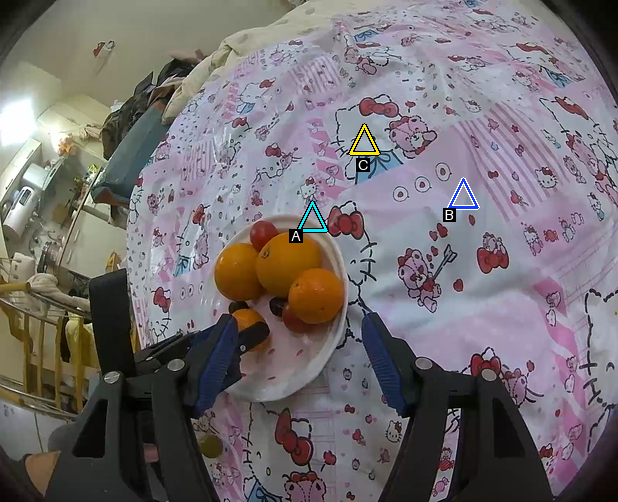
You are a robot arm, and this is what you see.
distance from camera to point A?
24.9 centimetres
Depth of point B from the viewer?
15.3 centimetres
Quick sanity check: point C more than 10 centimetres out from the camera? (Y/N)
Y
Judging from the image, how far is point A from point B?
15.2 centimetres
